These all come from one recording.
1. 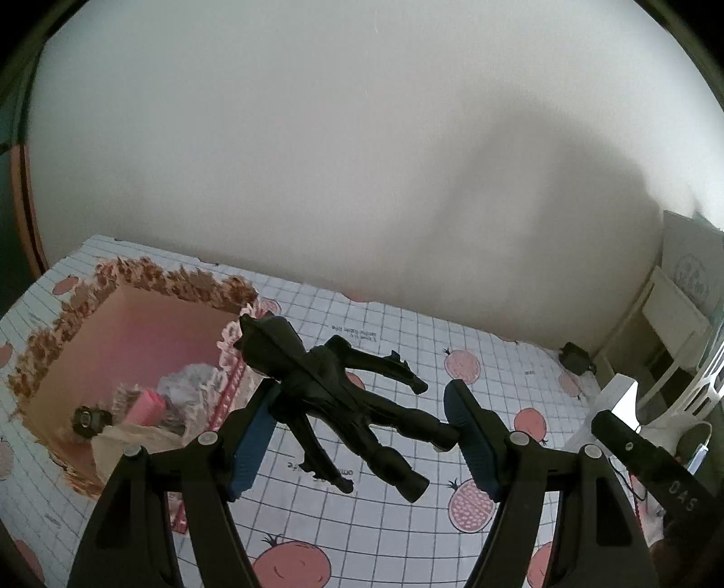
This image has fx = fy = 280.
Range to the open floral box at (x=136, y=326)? 12.1 in
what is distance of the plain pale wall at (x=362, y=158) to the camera 15.5 in
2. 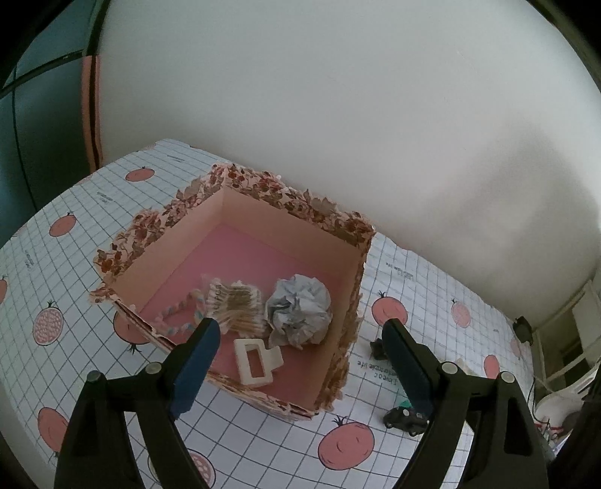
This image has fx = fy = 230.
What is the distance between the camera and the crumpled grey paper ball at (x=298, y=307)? 9.4 in
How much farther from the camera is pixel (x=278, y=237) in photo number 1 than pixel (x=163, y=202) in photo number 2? 4.8 in
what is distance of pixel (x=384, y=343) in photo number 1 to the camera 16.0 in
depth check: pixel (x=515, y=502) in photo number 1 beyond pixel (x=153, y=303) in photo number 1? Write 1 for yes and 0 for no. 0
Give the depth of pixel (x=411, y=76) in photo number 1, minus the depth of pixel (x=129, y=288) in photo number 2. 3.8 in
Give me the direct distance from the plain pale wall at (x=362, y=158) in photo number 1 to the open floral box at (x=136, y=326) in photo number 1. 16.9 in
